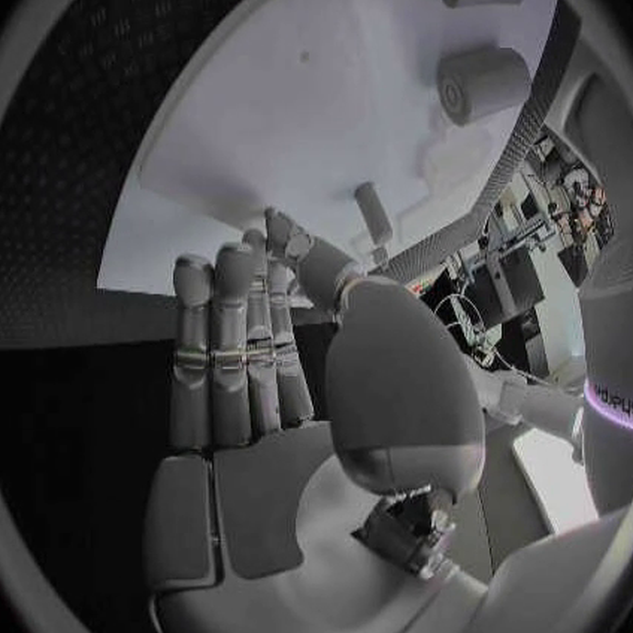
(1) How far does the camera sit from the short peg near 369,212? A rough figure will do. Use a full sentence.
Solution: The short peg near 369,212 has a depth from the camera of 0.13 metres.
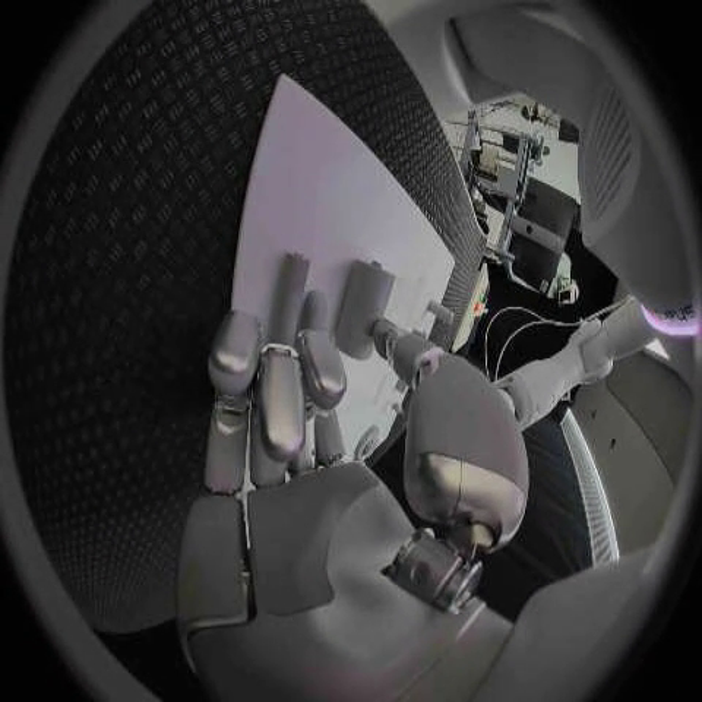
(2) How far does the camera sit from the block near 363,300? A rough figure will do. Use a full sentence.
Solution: The block near 363,300 has a depth from the camera of 0.14 metres.
